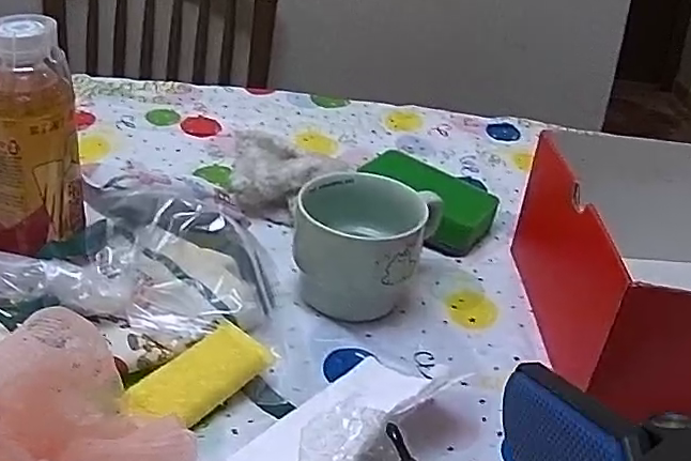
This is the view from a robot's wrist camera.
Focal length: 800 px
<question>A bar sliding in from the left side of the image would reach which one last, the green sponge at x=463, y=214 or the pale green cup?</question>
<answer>the green sponge</answer>
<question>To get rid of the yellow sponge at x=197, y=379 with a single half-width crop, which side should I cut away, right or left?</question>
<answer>left</answer>
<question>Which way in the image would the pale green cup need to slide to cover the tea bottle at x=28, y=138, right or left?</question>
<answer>left</answer>
